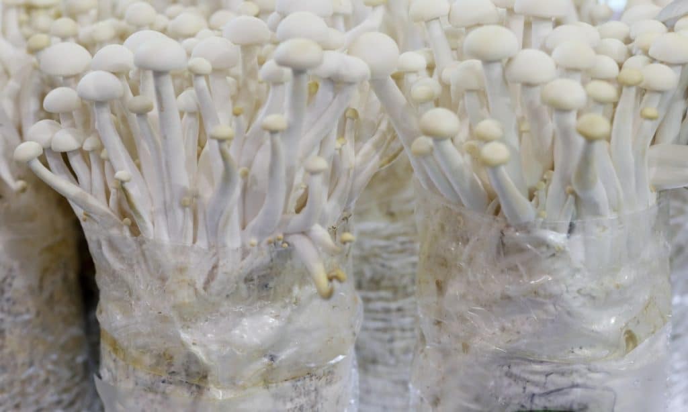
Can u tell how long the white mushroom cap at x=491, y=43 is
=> Measured along its longest side, the white mushroom cap at x=491, y=43 is about 2.3 centimetres.
